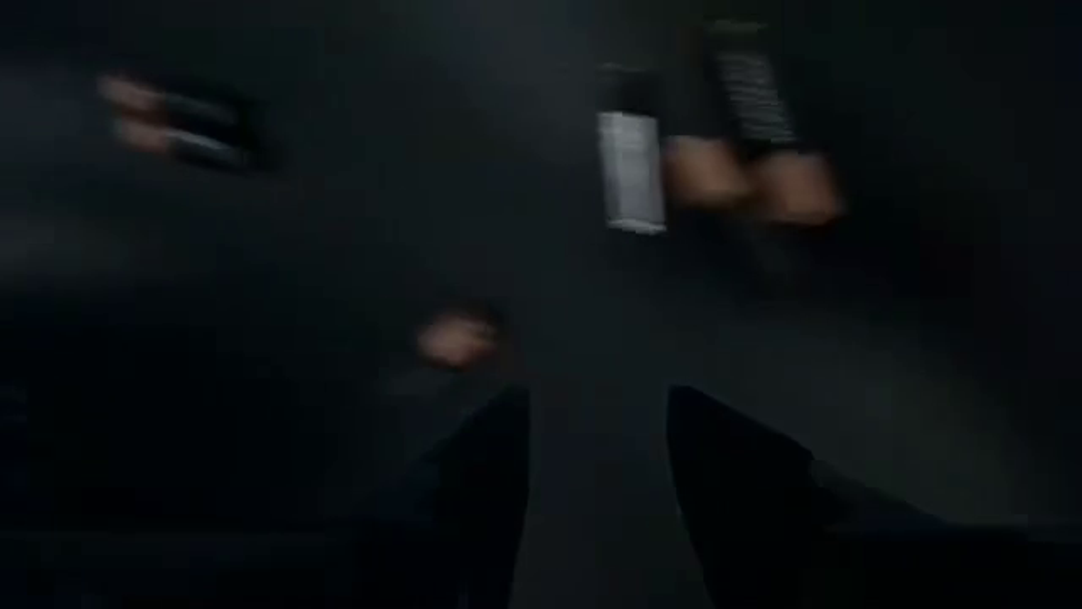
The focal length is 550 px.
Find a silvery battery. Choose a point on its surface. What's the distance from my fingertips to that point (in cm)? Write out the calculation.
Where the fingertips would meet: at (598, 399), depth ≈ 10.9 cm
Silvery battery: at (626, 115), depth ≈ 15.6 cm
Ahead = object depth - fingertip depth = 15.6 - 10.9 = 4.7 cm
Right of the fingertips ≈ 1.3 cm
Down from the fingertips ≈ -7.2 cm
Straight-line distance = √(ahead² + right² + down²) = √(4.7² + 1.3² + (-7.2)²) = 8.7 cm
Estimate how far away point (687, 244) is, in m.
0.160
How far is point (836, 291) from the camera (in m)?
0.147
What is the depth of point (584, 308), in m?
0.178
